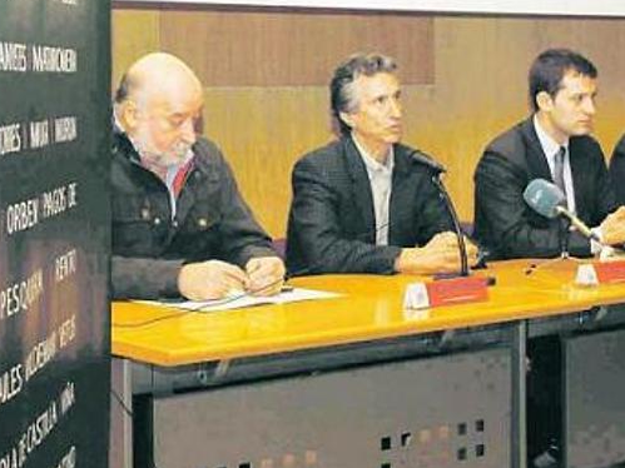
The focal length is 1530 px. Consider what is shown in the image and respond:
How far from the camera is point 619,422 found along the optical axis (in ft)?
14.6

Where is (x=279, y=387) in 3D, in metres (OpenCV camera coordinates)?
(-0.08, 0.36, 3.55)

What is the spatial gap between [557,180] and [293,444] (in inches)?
74.0

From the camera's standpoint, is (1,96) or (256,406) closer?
(1,96)

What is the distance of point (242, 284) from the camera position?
388 cm

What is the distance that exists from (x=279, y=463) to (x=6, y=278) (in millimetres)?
2185

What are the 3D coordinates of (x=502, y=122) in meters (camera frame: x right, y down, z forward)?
(0.74, -0.44, 5.99)

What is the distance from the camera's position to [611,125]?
253 inches

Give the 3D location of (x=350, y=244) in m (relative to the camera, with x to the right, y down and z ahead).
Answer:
(0.11, 0.03, 4.48)

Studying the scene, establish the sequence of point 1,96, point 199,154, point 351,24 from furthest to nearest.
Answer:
point 351,24, point 199,154, point 1,96

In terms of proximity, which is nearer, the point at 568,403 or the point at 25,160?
the point at 25,160

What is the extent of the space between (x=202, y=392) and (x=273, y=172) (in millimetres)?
2006

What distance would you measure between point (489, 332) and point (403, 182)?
71 cm

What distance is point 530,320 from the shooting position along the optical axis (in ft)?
13.9

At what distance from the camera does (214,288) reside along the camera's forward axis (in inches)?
150

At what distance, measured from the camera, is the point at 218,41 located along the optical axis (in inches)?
202

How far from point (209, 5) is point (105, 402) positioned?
224cm

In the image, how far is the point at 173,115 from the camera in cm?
403

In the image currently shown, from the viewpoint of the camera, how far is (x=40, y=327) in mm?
1602

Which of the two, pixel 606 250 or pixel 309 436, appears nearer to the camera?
pixel 309 436

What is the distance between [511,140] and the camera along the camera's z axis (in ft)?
16.5

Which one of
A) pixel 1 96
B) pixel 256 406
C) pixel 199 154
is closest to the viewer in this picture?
pixel 1 96

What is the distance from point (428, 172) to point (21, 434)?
3220 mm
